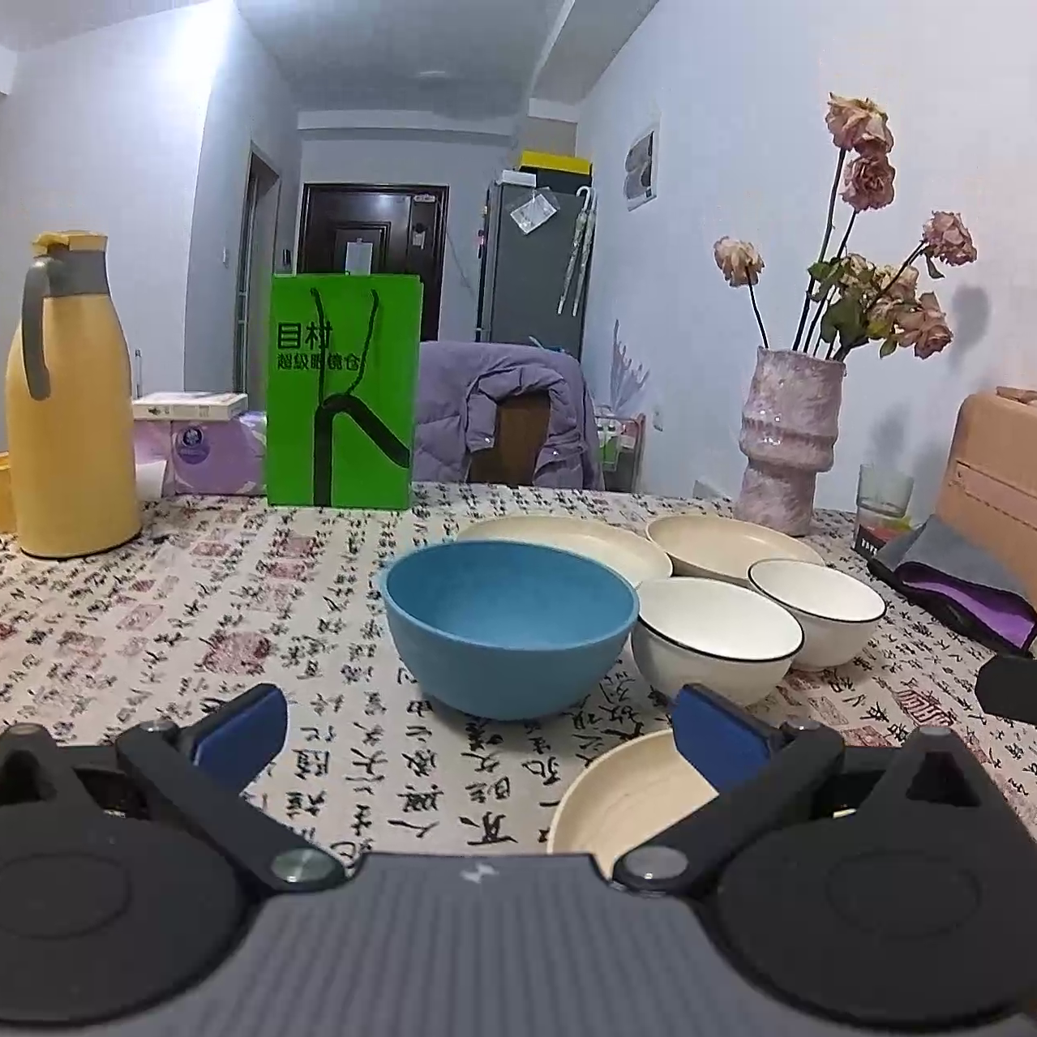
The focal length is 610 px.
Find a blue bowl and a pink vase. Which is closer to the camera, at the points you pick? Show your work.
Blue bowl: pixel (549, 606), depth ~ 40.9 cm
Pink vase: pixel (792, 408), depth ~ 68.4 cm
Compare the depths: 40.9 < 68.4
Answer: blue bowl
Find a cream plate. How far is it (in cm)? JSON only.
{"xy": [639, 788], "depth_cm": 28.4}
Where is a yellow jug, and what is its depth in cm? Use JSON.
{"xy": [67, 364], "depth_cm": 44.3}
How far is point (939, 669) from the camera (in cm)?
41.2
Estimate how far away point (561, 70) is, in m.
2.714
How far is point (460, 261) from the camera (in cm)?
463.6
